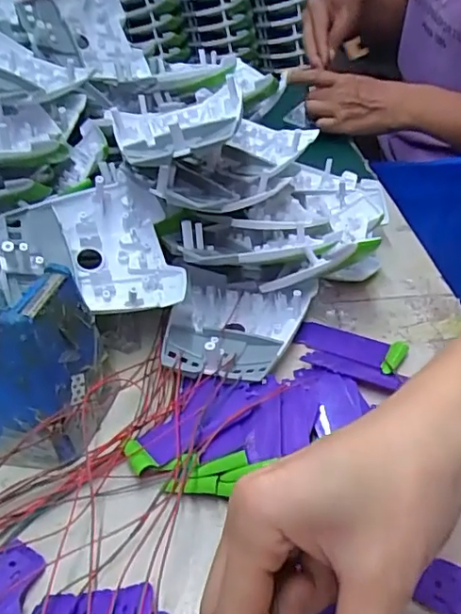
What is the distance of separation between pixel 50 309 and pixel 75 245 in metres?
0.096

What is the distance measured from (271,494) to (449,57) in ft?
2.279

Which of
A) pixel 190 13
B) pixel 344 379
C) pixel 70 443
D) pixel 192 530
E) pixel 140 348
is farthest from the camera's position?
pixel 190 13

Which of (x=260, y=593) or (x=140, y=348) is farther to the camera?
(x=140, y=348)

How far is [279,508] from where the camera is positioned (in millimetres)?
185

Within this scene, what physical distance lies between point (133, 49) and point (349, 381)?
0.394m

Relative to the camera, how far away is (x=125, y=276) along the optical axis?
373mm

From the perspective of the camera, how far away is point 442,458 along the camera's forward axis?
0.630 feet

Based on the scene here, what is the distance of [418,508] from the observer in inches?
7.28

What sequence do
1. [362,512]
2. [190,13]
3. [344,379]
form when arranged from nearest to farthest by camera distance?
[362,512] < [344,379] < [190,13]

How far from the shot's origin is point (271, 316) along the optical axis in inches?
15.78

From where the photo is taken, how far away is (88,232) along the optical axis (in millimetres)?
375

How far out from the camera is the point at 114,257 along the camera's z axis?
0.377 m

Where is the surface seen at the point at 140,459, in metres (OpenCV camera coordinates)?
(-0.047, 0.080, 0.294)

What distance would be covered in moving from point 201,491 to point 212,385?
0.237ft

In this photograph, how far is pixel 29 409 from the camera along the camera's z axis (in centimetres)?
28.5

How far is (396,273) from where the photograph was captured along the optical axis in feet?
1.449

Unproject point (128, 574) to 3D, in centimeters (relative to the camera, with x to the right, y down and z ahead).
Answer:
(-4.6, 12.1, 25.1)

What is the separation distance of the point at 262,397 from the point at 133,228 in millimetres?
146

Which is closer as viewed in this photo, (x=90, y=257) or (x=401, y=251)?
(x=90, y=257)

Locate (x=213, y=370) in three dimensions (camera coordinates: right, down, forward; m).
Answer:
(-0.010, 0.039, 0.344)

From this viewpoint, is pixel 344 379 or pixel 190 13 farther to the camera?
pixel 190 13

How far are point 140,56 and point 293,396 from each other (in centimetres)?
39.1
